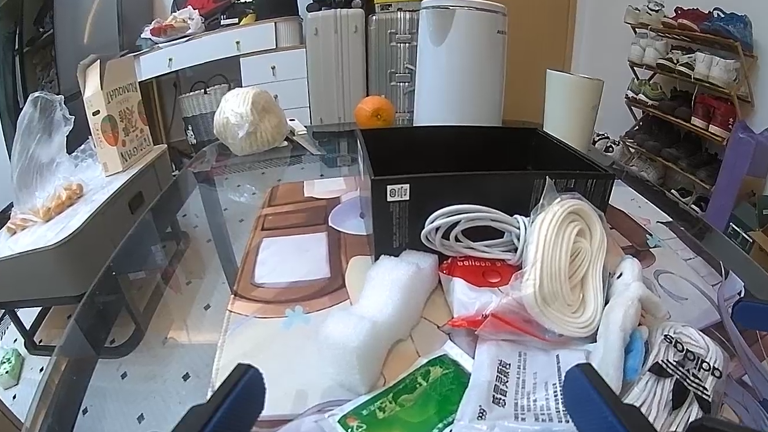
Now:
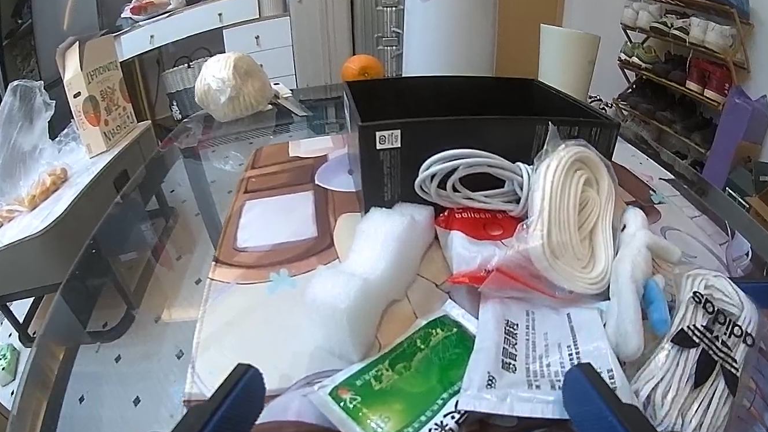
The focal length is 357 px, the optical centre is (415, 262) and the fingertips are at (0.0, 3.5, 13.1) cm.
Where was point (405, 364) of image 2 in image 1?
[406, 397]
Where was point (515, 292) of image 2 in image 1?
[508, 335]
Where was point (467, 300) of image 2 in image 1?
[466, 341]
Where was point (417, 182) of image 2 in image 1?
[423, 233]
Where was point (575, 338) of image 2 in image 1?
[560, 377]
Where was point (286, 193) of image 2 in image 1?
[301, 233]
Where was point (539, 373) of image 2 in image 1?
[526, 407]
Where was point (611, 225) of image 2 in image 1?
[602, 274]
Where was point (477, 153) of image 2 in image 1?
[478, 208]
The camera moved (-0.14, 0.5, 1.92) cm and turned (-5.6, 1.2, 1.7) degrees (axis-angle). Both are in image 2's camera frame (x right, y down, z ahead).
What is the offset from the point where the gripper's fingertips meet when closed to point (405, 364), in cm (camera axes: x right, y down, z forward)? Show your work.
Match in image 1: (406, 397)
Lens distortion: small
Corrected for the turn = (406, 397) rotated by (5.6, -1.2, -1.7) degrees = (402, 359)
Parallax in y = 359 - 364 = -5 px, too small to triangulate
Depth ≈ 14.3 cm
Right of the camera = (x - centre x) * depth / focal length = (405 - 415) * 14.3 / 357 = -0.4 cm
Down from the camera = (y - centre y) * depth / focal length = (364 - 262) * 14.3 / 357 = 4.1 cm
From the fingertips = (right, down, depth) - fingertips = (-0.4, 4.1, 14.3) - (0.0, 3.5, 13.1) = (-0.4, 0.6, 1.2) cm
If I closed now, would that point be between the fingertips? maybe
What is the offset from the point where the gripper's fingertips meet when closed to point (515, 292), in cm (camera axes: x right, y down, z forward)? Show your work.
Match in image 1: (508, 335)
Lens distortion: too large to triangulate
Depth ≈ 16.5 cm
Right of the camera ≈ 4.8 cm
Down from the camera ≈ 1.4 cm
From the fingertips = (right, down, depth) - fingertips = (4.8, 1.4, 16.5) - (0.0, 3.5, 13.1) = (4.8, -2.1, 3.4) cm
If I closed now, would that point be between the fingertips? no
